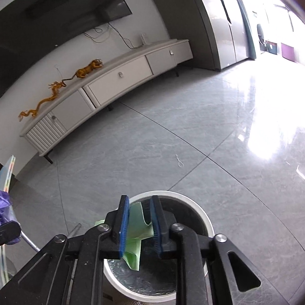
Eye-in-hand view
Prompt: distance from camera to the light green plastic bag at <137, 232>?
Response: Approx. 10.7 centimeters.

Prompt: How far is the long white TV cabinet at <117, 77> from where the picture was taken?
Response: Approx. 105.5 centimeters.

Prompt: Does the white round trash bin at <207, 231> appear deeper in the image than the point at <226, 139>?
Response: No.

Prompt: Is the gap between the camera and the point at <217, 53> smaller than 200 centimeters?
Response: Yes.

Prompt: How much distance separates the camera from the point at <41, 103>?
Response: Approx. 91.6 centimeters.

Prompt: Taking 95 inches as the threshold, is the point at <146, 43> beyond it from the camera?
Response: No.

